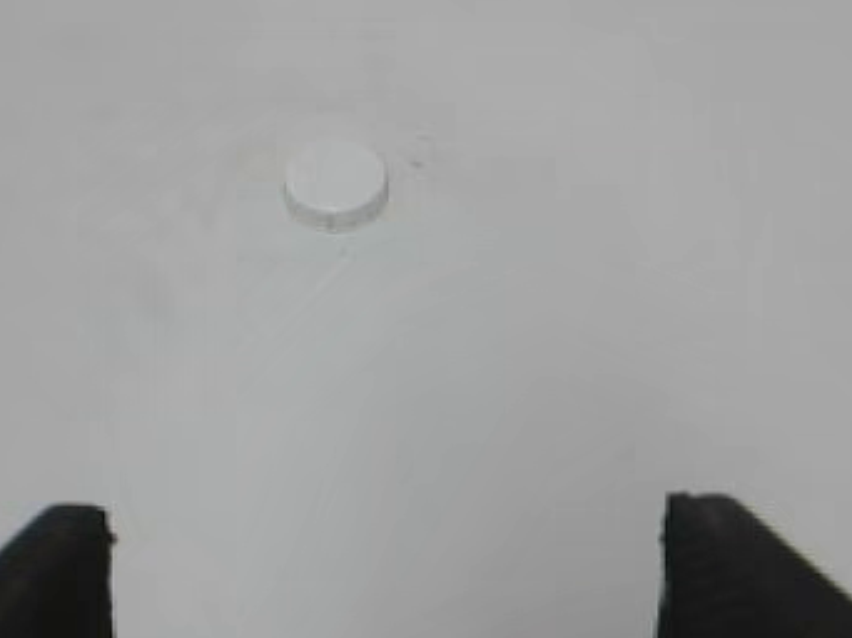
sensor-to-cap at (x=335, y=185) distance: 46.5 cm
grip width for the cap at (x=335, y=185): 4.1 cm
